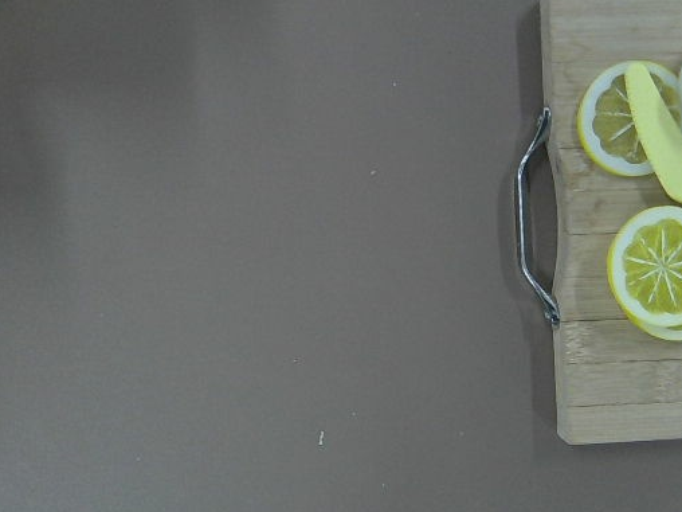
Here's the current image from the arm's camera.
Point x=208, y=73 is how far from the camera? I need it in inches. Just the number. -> 13.2
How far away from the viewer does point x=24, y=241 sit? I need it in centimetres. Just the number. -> 33.5
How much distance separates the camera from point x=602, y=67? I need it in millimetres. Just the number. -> 322
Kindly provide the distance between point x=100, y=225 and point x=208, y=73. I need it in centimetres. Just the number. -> 9.9
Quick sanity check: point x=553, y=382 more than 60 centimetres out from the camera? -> Nope.
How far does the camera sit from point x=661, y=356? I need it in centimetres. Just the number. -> 32.0
